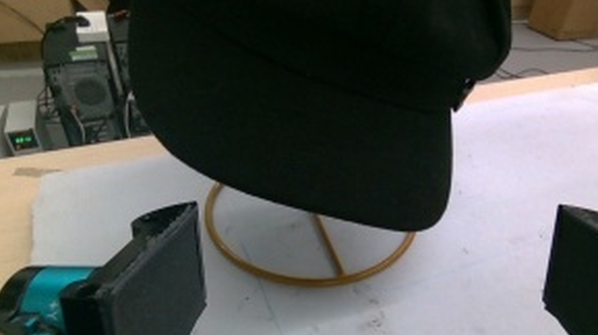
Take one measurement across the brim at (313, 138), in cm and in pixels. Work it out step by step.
Physical span ≈ 14.3 cm
Opposite edges: (131, 67), (447, 191)
Span in the image = √((447 − 131)² + (191 − 67)²) = 339 px
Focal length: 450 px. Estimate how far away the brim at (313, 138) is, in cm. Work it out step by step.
Depth = focal length × physical span ÷ span in the image = 450 × 14.3 ÷ 339 = 19.0 cm
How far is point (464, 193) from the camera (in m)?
0.375
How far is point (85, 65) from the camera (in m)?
1.279
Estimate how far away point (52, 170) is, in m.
0.401
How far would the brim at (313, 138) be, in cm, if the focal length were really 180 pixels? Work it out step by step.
Depth = focal length × physical span ÷ span in the image = 180 × 14.3 ÷ 339 = 7.6 cm
